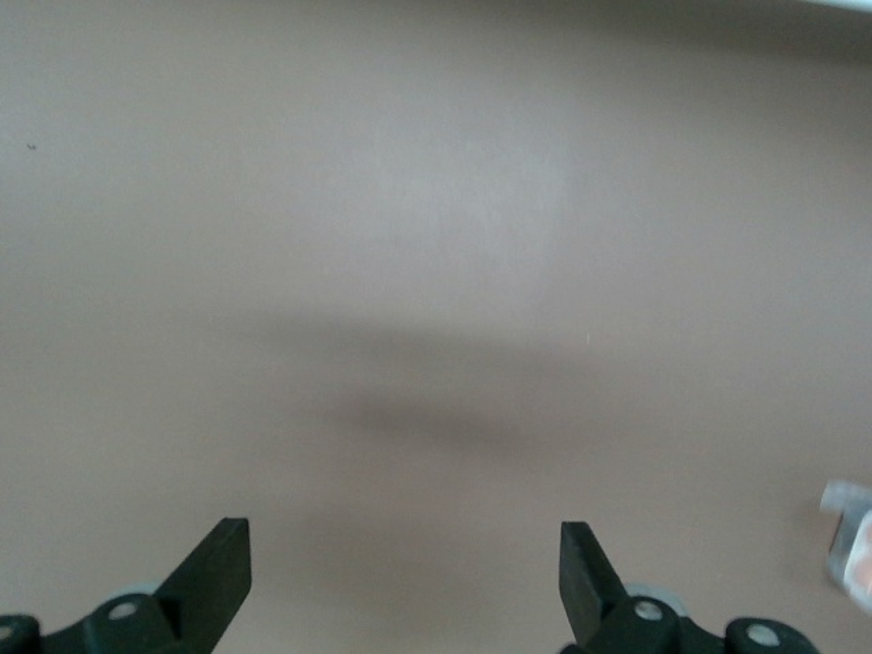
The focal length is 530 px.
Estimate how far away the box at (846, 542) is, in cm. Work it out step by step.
Actual size ≈ 11.7 cm
Edge pixels: (846, 481), (846, 593)
Apparent size = 593 − 481 = 112 px
Distance from the camera = focal length × actual size ÷ apparent size = 530 × 11.7 ÷ 112 = 55.4 cm
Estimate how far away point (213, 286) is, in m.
0.541
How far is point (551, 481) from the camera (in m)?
0.569
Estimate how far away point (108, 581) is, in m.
0.592
